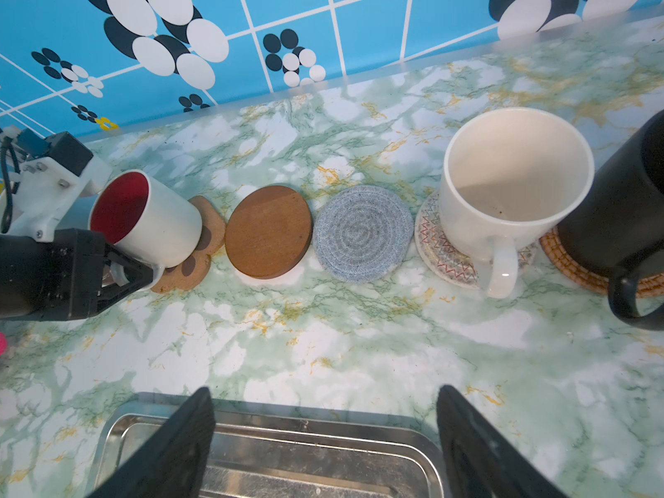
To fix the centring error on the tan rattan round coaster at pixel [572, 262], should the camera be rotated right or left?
right
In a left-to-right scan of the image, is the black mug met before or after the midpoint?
after
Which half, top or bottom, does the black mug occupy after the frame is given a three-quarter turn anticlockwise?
bottom
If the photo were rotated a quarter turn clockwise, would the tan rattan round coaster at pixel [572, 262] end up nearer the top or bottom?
bottom
